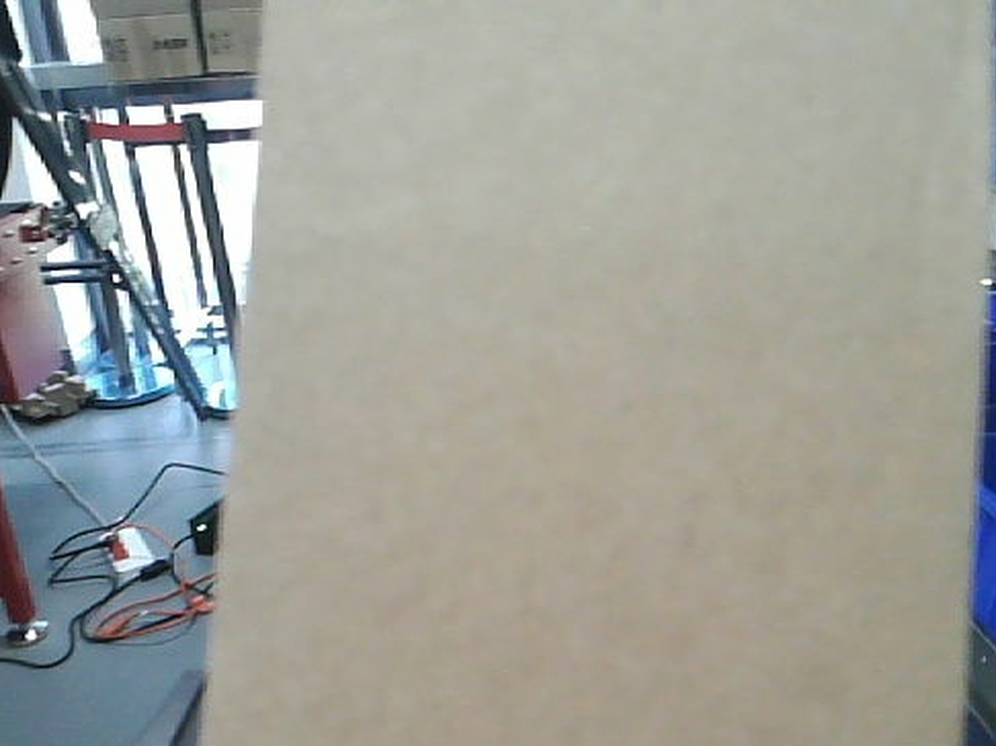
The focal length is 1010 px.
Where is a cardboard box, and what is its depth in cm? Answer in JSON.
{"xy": [587, 472], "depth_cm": 7.1}
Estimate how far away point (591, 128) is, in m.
0.072
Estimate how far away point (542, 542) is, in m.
0.072
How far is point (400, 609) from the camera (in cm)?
7.2
